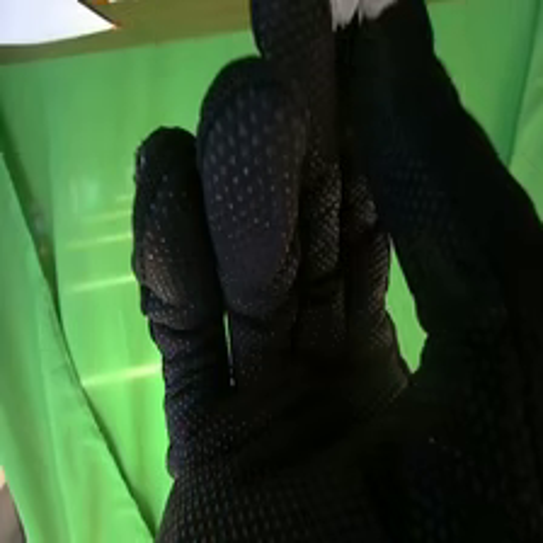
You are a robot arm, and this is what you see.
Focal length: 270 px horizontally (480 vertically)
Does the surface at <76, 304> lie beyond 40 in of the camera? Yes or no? No
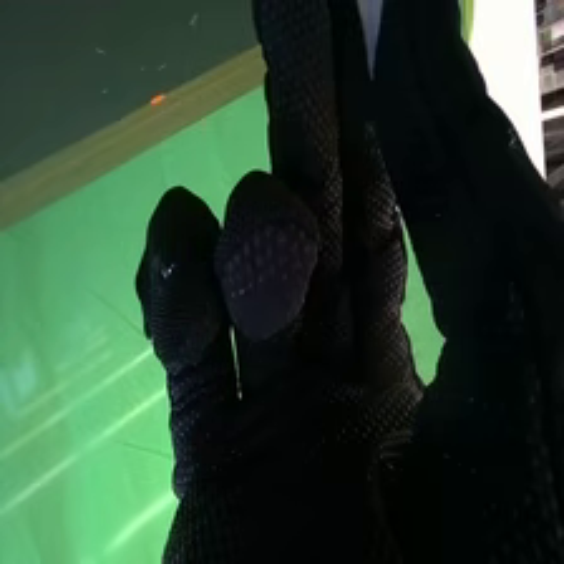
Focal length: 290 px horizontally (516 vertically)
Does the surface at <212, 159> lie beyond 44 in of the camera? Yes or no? No
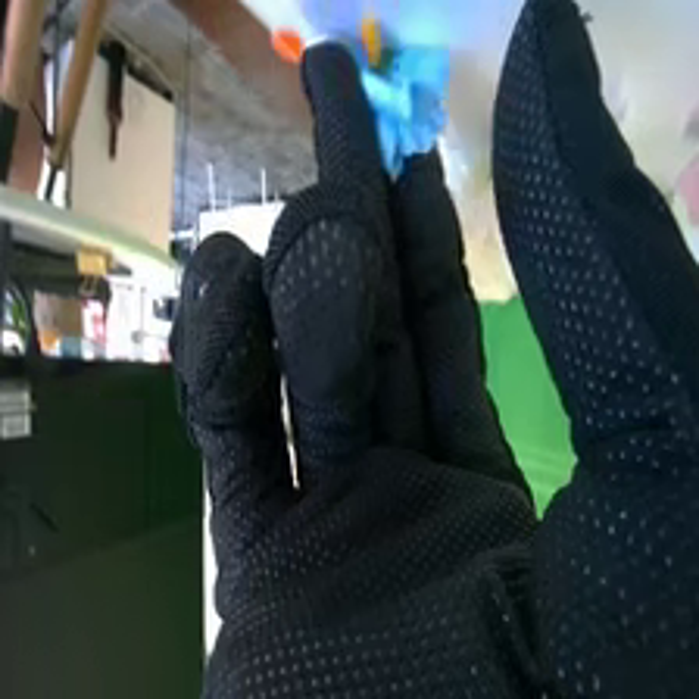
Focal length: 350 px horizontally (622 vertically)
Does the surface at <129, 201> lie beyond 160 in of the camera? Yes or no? No
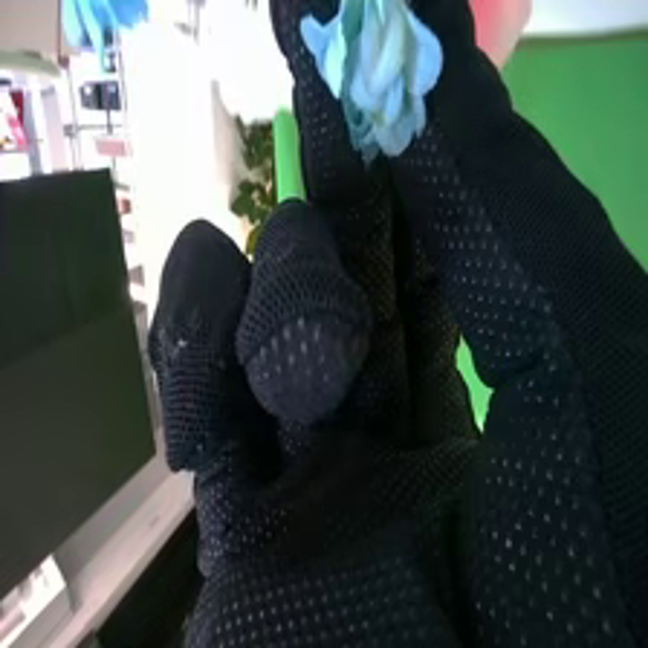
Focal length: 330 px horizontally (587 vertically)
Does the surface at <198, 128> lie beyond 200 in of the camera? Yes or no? No
